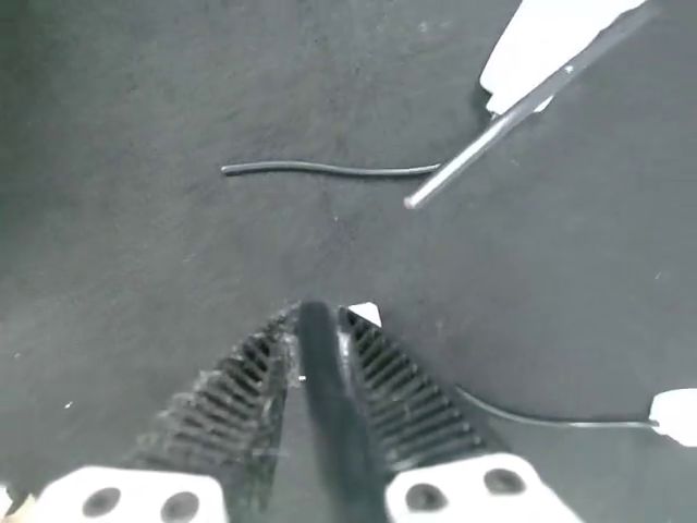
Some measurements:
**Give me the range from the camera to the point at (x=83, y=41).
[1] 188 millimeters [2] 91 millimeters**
1

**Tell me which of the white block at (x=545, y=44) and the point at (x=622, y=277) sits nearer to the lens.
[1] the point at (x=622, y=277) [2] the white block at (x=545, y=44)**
2

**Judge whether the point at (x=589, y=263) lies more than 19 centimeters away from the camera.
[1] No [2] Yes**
2

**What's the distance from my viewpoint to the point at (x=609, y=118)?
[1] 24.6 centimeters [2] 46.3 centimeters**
1

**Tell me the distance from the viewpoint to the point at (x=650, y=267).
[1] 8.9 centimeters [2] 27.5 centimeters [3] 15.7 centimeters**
2

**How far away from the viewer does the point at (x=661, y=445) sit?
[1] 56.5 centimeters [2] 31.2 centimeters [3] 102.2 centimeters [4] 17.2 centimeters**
2

